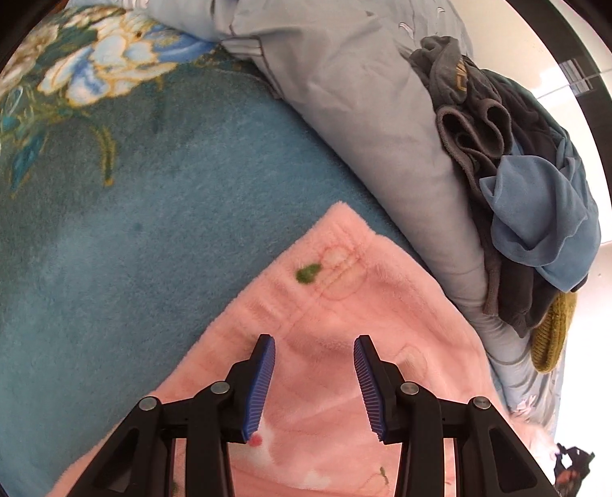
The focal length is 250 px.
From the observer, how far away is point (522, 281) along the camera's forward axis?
5.47 inches

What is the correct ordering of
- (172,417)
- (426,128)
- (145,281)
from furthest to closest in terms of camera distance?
(426,128)
(145,281)
(172,417)

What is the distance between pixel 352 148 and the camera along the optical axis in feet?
0.442

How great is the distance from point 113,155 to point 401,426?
0.601ft

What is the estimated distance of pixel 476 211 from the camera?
0.163 meters

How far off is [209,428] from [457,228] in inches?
7.12

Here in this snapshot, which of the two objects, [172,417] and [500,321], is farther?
[500,321]

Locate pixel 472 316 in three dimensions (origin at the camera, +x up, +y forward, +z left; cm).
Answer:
(-5.3, 17.2, -14.1)

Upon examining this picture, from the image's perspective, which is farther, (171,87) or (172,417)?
(171,87)

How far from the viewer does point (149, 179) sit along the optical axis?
0.115 metres

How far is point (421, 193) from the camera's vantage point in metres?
0.145

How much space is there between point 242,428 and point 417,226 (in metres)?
0.145

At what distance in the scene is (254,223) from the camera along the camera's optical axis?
0.136 m

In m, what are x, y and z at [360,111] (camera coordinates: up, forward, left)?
(0.080, 0.129, -0.031)

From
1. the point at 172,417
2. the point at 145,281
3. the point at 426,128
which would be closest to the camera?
the point at 172,417

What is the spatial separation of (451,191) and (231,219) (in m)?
0.145

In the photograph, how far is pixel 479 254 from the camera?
160mm

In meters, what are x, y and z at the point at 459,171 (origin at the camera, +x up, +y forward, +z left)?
(0.061, 0.158, -0.114)

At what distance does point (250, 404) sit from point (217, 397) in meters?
0.011

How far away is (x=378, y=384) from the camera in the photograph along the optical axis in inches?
2.89

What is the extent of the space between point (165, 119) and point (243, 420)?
0.164 meters

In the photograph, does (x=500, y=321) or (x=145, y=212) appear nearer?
(x=145, y=212)

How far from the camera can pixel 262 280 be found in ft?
0.383
